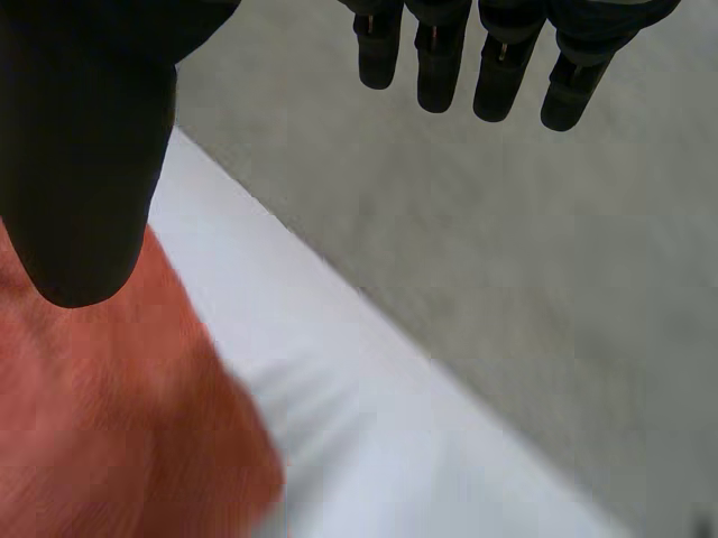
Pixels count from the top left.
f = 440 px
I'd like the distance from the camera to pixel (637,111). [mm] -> The depth is 539 mm.
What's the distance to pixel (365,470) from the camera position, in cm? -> Depth: 37.3 cm.
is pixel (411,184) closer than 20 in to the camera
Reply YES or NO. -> NO
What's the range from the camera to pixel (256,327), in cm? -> 43.1 cm or so.
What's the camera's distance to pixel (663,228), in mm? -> Approximately 524 mm.
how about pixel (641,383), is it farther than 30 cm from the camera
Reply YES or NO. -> YES
